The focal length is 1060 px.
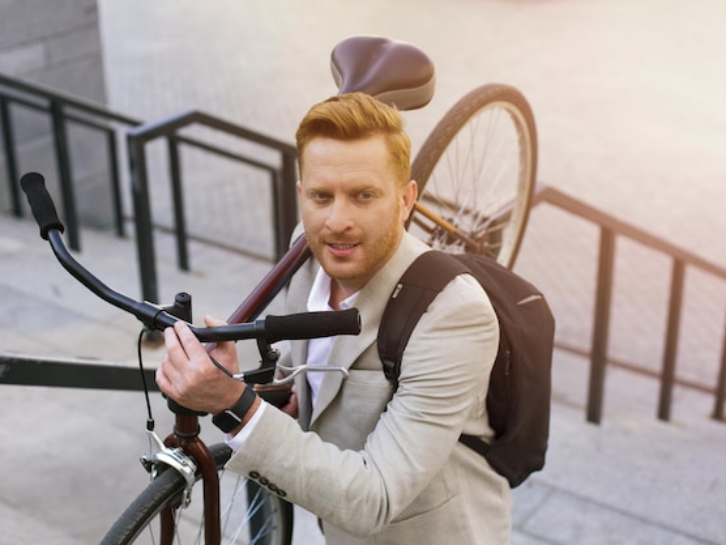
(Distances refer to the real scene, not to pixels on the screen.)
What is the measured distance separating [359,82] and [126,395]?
2.23 meters

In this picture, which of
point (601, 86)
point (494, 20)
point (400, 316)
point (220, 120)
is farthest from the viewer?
point (494, 20)

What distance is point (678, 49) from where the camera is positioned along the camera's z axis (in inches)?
518

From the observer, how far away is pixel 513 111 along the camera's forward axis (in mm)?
3347

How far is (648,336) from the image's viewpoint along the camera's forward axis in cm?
715

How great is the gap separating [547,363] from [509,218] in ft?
5.16

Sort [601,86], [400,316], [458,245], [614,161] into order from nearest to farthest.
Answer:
1. [400,316]
2. [458,245]
3. [614,161]
4. [601,86]

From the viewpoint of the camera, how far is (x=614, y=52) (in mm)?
13153

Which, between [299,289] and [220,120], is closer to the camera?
[299,289]

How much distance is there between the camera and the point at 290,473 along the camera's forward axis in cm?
189

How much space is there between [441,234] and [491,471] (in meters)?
1.10

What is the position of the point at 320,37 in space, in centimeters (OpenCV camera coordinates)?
(-57, -318, 1434)

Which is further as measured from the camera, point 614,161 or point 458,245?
point 614,161

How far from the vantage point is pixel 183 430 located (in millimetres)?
2046

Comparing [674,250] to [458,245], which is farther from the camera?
[674,250]

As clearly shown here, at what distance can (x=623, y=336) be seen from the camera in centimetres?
713

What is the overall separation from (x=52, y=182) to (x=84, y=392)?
3182mm

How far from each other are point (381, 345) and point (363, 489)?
0.28 metres

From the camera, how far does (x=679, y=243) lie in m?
8.43

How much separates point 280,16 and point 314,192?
13957 mm

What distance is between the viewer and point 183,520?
3.33 metres

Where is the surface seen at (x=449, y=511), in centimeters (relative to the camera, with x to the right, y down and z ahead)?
(18, 50, 222)

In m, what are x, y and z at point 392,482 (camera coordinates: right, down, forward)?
(0.05, 0.38, 1.92)
